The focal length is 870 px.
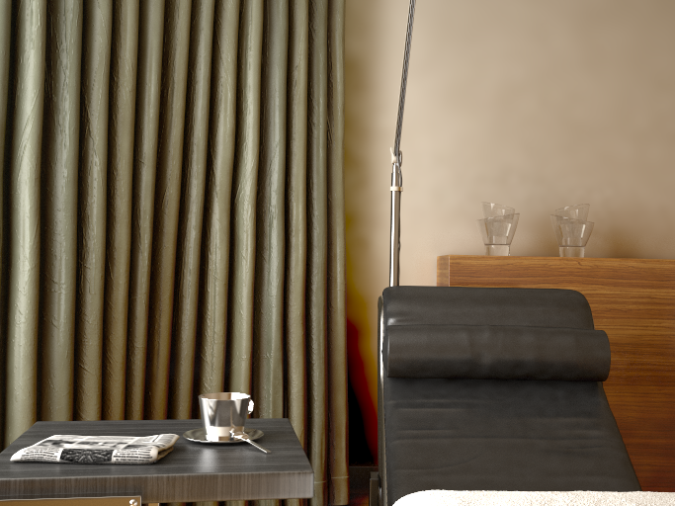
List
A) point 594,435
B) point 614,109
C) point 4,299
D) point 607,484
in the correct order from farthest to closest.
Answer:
point 614,109 → point 4,299 → point 594,435 → point 607,484

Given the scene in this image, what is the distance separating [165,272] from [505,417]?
3.77 feet

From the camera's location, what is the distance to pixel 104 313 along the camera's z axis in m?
2.54

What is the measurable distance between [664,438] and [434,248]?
107 cm

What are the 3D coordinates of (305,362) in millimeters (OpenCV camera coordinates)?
(-106, 370, 2996)

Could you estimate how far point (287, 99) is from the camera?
9.92 ft

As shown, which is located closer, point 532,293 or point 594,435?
point 594,435

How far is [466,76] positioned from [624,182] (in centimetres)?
74

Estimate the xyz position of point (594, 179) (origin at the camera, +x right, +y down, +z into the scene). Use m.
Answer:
(1.00, -0.29, 3.35)

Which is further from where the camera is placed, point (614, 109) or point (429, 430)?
point (614, 109)

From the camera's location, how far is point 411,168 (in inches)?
132

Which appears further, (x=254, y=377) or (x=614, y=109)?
(x=614, y=109)

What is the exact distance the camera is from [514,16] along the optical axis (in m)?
3.37

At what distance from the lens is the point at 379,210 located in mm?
3363

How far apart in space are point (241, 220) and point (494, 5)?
1.36 m

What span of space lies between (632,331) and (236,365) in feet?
4.34

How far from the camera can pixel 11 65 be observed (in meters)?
2.36

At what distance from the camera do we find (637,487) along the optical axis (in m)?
1.91

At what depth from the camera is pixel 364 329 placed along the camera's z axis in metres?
3.35

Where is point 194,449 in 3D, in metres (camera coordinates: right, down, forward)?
(-0.25, 0.35, 1.58)

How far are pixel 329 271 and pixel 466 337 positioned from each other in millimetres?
1034

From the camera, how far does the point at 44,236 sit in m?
2.39

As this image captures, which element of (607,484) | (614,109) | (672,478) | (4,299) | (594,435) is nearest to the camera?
(607,484)
